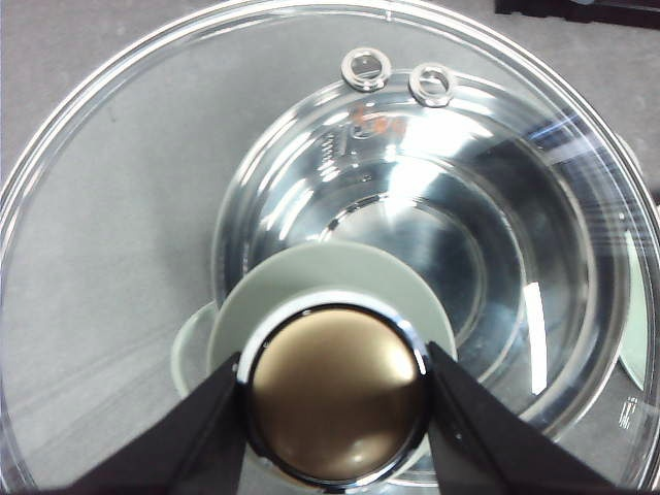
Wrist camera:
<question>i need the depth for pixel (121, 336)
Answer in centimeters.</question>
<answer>39.5 centimeters</answer>
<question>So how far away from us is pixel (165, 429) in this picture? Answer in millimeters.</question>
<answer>85 millimeters</answer>
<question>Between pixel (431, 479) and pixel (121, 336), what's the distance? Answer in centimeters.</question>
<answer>29.2 centimeters</answer>
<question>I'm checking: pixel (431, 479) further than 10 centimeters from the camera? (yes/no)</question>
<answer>yes</answer>
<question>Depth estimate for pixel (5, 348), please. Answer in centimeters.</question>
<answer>39.0 centimeters</answer>
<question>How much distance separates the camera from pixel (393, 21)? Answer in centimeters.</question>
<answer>16.1 centimeters</answer>
